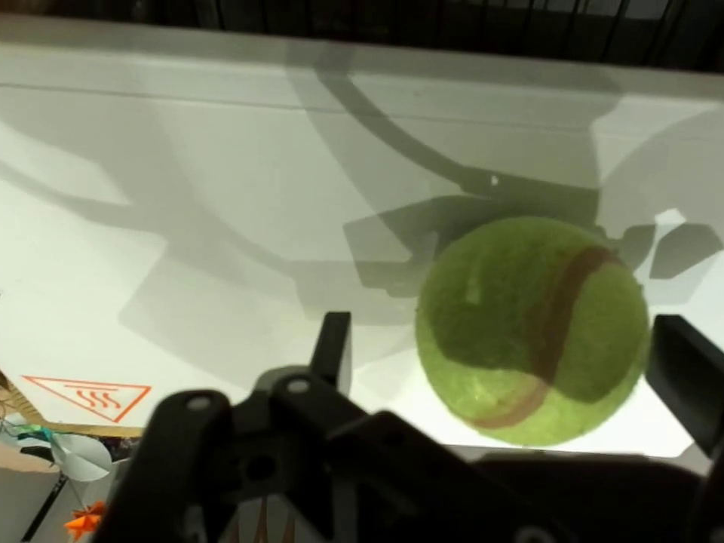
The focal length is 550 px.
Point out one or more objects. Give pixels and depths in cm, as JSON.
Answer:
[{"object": "fuzzy yellow-green tennis ball", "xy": [532, 332], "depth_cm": 13.4}]

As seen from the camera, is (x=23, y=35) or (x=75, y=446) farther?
(x=75, y=446)

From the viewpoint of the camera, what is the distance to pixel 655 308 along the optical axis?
0.200 metres

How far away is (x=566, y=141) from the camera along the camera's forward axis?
0.481 feet

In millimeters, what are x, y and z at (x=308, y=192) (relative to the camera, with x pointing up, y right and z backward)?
(23, -16, -162)

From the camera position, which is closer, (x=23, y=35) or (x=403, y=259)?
(x=23, y=35)

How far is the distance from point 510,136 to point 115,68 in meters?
0.100

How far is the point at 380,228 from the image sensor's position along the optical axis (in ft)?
0.563

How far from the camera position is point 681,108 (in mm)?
139

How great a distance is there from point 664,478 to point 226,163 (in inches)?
5.02

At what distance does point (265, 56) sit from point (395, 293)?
0.090m

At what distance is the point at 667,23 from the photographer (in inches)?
9.95

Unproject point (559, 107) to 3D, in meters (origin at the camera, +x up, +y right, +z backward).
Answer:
(0.042, 0.051, -0.139)

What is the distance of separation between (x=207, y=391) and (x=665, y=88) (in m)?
0.134

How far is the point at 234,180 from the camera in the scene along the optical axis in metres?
0.161

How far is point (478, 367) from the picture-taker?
13.7 cm

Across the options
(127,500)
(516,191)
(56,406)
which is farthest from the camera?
(56,406)

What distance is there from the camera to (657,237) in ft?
0.565
